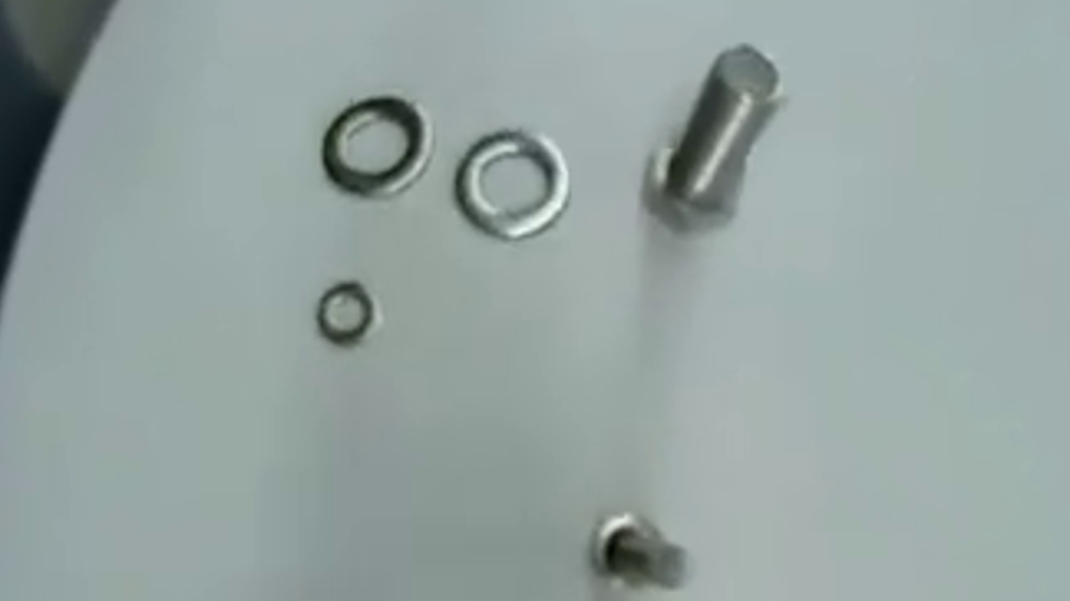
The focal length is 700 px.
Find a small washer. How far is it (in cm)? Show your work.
Position in the image: (500, 146)
Edges: (457, 184), (566, 184)
Size in pixels = 566 - 457 = 109 px
Physical size: about 3.4 cm
Distance from the camera = focal length * physical size / size in pixels = 700 * 3.4 / 109 = 21.8 cm
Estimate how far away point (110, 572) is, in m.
0.175
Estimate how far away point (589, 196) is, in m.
0.213
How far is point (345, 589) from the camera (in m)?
0.185
